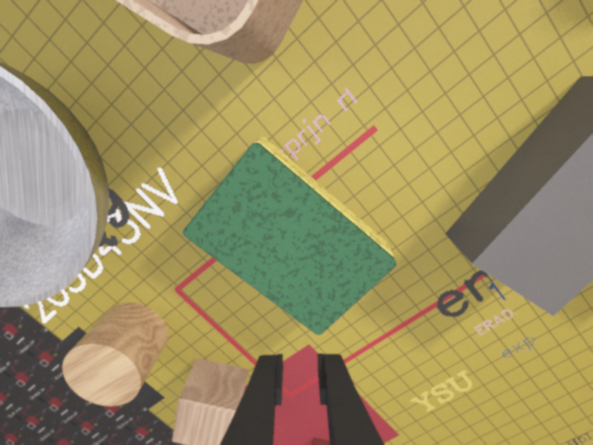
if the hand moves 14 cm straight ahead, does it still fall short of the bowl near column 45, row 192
No.

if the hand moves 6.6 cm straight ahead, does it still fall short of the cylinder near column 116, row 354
No.

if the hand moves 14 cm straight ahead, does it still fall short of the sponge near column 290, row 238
No.

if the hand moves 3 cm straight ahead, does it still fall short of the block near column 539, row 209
Yes.

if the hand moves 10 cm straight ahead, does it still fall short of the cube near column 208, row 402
No.

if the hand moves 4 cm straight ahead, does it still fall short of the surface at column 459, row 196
Yes.

